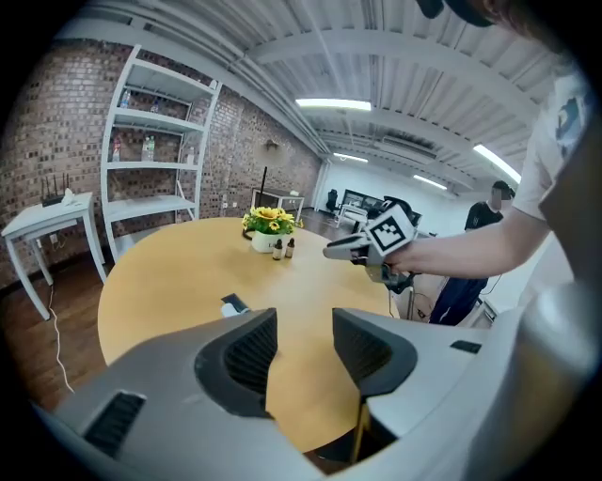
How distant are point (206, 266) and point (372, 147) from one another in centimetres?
493.6

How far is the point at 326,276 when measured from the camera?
1.694 feet

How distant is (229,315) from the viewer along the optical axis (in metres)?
0.24

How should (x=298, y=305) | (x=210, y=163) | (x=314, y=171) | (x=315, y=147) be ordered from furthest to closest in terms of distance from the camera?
(x=314, y=171), (x=315, y=147), (x=210, y=163), (x=298, y=305)

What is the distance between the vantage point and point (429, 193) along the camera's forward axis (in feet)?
13.63

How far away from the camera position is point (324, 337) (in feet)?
0.91

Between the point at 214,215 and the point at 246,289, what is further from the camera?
the point at 214,215

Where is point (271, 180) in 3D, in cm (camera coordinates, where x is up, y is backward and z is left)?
(142.4, -348.3, 86.2)

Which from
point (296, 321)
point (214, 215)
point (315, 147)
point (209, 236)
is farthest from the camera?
point (315, 147)

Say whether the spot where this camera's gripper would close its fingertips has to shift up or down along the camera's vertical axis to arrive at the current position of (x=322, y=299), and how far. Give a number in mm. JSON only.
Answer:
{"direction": "down", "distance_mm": 135}

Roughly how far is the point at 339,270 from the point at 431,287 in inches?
118.96

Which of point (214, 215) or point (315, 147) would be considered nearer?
point (214, 215)

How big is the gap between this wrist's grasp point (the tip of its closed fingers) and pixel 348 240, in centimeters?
27.8

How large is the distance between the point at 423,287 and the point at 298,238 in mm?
2867

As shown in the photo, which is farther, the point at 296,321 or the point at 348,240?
the point at 348,240

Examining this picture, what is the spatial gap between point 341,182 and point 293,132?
273.1 centimetres

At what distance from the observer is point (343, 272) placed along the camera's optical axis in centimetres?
56.8

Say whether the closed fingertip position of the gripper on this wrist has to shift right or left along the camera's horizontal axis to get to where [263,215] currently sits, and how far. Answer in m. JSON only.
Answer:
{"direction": "left", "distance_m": 0.164}

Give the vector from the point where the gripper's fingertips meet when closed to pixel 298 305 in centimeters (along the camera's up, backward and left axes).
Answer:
(-13.3, -24.4, 2.4)

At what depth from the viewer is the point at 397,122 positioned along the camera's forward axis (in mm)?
2045

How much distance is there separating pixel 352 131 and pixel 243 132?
3.11m

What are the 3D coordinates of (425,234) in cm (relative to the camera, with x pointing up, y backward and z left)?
(5.1, -448.8, -463.7)

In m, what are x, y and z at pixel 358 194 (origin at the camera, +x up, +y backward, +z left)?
(1.552, -5.083, -2.048)

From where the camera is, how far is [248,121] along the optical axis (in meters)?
2.15

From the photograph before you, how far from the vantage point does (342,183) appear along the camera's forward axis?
5345 millimetres

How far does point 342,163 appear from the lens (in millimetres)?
5205

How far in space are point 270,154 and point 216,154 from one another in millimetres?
2123
